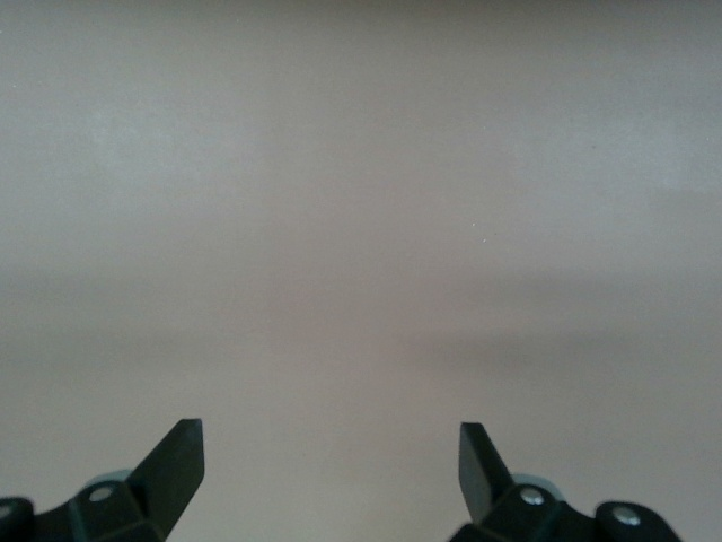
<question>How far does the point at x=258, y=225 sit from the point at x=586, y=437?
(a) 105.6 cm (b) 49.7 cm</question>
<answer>(b)</answer>
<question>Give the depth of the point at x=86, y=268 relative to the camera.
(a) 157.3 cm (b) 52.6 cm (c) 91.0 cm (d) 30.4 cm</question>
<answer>(b)</answer>
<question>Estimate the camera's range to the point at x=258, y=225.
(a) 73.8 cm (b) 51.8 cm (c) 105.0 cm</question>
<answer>(b)</answer>
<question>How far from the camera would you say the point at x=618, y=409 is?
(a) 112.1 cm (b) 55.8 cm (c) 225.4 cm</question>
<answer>(b)</answer>
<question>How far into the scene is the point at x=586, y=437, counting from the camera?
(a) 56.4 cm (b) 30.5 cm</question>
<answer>(a)</answer>
